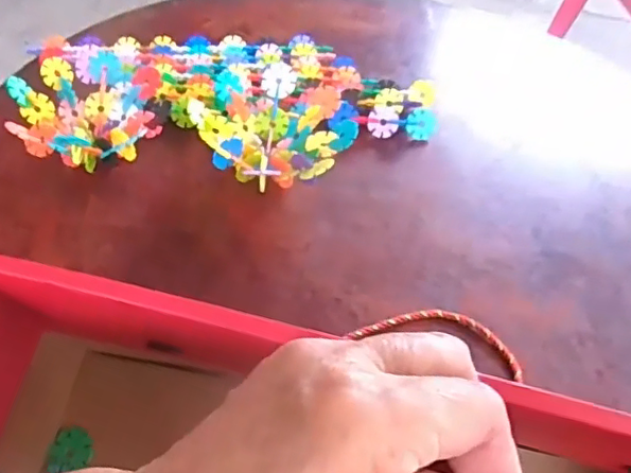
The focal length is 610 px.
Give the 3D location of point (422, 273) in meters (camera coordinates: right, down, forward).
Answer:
(0.089, 0.033, 0.544)

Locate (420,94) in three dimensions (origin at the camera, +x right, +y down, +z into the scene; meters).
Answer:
(0.107, -0.149, 0.690)

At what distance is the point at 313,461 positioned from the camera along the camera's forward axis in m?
0.135

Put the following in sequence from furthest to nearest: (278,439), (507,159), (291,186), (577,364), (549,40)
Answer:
(549,40) → (507,159) → (291,186) → (577,364) → (278,439)

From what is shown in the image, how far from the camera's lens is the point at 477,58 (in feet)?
2.553

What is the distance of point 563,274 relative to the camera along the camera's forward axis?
565 millimetres

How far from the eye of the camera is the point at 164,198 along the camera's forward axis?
55.3 cm

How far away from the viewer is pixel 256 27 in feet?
2.468

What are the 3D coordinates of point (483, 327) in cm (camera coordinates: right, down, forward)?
(13.1, 7.4, 51.3)

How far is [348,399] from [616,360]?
438 mm

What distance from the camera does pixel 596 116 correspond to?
0.732 m

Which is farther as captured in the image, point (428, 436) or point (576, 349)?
point (576, 349)

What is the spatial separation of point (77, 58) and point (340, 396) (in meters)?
0.607

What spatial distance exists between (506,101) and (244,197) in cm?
33.3

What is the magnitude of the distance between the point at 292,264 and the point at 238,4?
42.1 cm

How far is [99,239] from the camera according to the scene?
51.4 centimetres

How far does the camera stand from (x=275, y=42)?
713 millimetres

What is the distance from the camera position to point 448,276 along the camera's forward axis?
54.5 centimetres

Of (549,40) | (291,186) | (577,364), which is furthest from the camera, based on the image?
(549,40)

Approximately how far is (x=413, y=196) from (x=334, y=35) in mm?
266

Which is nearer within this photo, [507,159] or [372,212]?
[372,212]

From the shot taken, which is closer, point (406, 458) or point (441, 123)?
point (406, 458)

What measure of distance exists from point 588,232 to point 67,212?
0.475m
